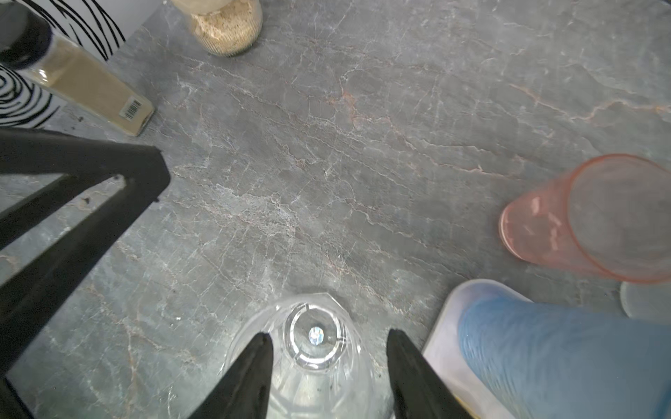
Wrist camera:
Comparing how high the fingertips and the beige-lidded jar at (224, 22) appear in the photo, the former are lower.
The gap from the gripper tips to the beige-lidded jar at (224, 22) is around 28.1 cm.
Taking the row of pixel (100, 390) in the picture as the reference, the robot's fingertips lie above it.
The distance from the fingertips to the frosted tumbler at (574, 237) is 16.0 cm.
